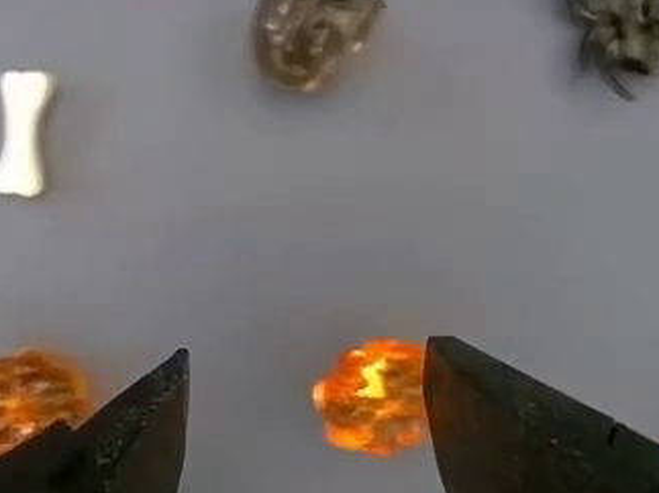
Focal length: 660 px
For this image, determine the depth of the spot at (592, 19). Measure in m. Maybe 0.140 meters.
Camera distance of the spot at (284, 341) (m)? Roughly 0.132 meters.
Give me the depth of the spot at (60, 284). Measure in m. The spot at (60, 284) sits about 0.126 meters away.
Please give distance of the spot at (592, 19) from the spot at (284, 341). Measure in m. Approximately 0.089 meters.
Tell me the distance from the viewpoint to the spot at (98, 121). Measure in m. The spot at (98, 121) sits about 0.128 meters away.
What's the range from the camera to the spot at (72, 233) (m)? Roughly 0.127 meters.
